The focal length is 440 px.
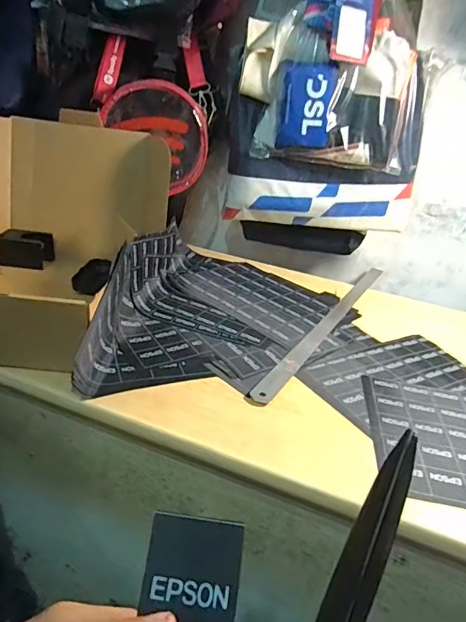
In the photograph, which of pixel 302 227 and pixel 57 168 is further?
pixel 302 227

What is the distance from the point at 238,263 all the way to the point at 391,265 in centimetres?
36.5

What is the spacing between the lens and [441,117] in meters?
0.895

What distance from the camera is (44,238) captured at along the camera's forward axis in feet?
2.685

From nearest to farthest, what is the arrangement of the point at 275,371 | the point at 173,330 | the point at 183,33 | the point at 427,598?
the point at 427,598
the point at 275,371
the point at 173,330
the point at 183,33

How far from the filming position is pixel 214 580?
18.4cm

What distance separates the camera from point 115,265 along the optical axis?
23.35 inches

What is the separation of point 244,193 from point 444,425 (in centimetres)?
57.8

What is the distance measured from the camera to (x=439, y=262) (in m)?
1.024

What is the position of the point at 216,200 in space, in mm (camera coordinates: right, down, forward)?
(-40, -262, 1055)

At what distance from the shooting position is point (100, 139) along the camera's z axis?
0.815 metres

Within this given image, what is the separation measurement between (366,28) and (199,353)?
0.615m

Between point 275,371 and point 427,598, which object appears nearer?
point 427,598

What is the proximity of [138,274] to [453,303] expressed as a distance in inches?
29.63

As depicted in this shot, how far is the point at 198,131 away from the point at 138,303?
0.378 m

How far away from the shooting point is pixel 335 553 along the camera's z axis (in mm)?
490

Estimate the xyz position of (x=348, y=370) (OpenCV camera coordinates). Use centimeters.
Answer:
(16.5, 8.4, 63.4)

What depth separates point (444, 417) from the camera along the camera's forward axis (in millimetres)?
561

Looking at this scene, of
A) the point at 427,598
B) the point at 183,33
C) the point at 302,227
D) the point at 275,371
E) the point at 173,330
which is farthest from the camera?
the point at 302,227

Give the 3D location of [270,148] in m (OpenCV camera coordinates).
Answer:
(0.072, -0.313, 0.858)

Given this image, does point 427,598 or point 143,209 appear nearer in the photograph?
point 427,598

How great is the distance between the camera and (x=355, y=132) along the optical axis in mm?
809

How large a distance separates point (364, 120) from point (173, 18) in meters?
0.382
